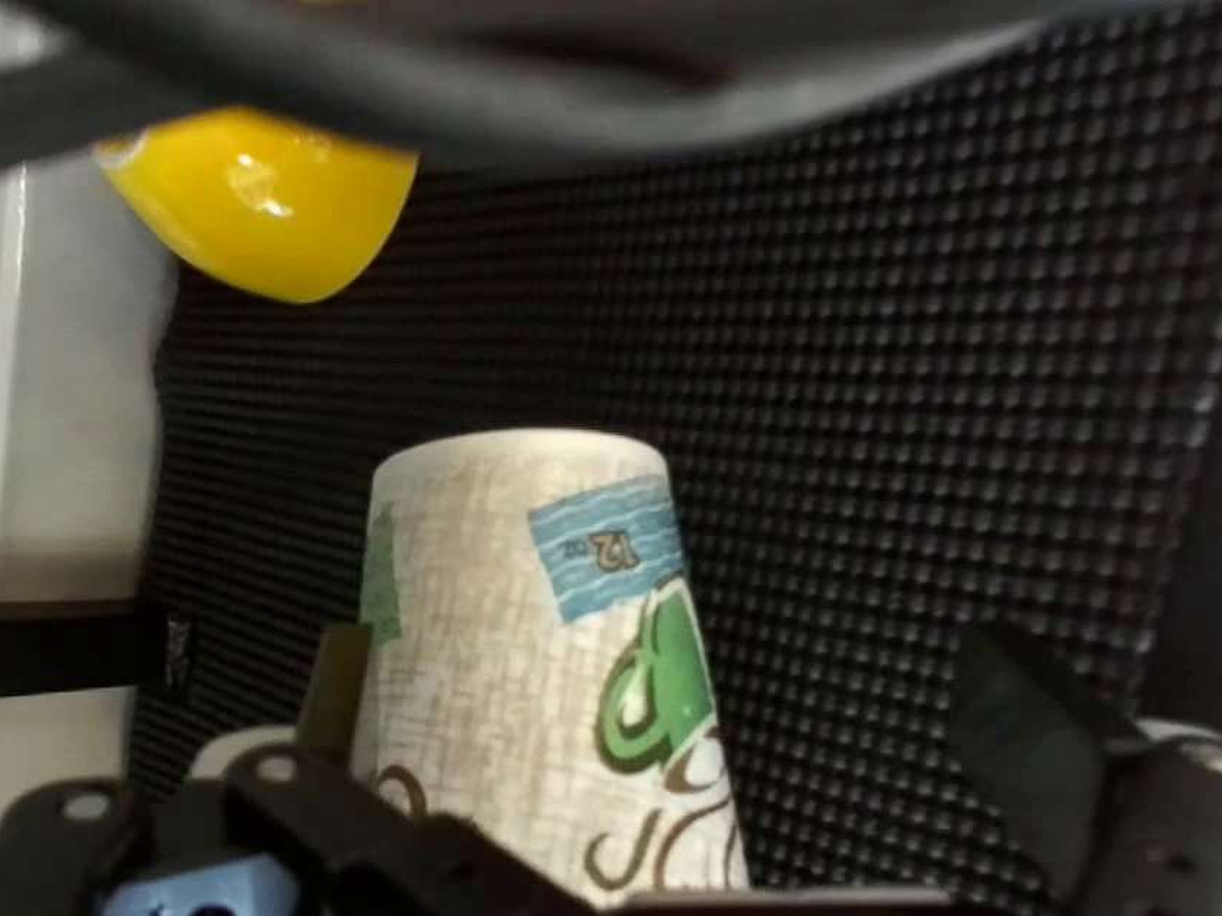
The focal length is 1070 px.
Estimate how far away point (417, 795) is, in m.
0.178
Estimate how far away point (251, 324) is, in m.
0.329
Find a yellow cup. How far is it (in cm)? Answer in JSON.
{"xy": [268, 198], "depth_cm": 27.5}
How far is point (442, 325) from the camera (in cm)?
27.3
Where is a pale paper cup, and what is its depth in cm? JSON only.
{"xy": [535, 725], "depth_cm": 17.5}
